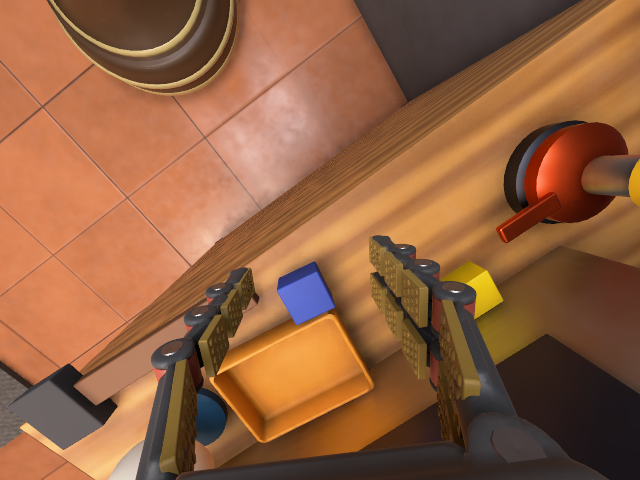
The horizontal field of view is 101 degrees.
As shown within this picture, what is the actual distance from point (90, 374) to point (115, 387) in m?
0.030

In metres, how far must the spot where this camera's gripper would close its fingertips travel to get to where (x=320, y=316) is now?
0.138

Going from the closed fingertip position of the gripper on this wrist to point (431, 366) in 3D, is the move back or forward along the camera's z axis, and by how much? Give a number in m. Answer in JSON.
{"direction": "back", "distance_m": 0.057}

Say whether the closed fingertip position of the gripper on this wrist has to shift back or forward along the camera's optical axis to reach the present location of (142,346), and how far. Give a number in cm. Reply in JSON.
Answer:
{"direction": "forward", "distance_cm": 13.1}

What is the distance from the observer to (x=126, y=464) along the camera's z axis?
0.813 feet

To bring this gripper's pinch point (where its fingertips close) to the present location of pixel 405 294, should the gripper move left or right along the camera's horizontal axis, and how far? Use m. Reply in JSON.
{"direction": "right", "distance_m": 0.043}

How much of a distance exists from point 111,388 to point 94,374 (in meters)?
0.025

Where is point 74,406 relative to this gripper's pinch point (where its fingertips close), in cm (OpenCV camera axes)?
(-27.0, 15.9, 13.1)

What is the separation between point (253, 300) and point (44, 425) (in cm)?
27.7

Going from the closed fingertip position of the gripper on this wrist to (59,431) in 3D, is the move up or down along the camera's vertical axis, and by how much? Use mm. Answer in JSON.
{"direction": "down", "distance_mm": 191}

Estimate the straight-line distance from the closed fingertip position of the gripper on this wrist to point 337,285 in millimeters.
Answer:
158

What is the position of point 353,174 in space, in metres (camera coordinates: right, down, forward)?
(0.047, -0.092, 0.373)

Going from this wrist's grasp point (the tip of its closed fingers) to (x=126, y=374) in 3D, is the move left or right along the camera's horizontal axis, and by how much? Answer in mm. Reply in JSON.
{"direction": "left", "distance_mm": 217}

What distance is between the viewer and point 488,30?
1.933 ft

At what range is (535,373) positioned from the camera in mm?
231

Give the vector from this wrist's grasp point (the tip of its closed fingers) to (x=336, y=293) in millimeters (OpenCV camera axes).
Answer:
(25, 37, 156)

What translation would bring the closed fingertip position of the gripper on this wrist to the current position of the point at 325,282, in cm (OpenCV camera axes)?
(1.1, 2.1, 14.0)

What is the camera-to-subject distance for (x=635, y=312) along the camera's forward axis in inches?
8.99

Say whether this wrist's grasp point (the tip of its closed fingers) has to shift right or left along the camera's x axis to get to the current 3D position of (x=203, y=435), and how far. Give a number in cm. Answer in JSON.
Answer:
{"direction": "left", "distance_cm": 14.5}

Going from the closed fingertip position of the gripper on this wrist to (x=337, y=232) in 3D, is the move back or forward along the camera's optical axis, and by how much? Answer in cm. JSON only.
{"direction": "forward", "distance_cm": 13.6}
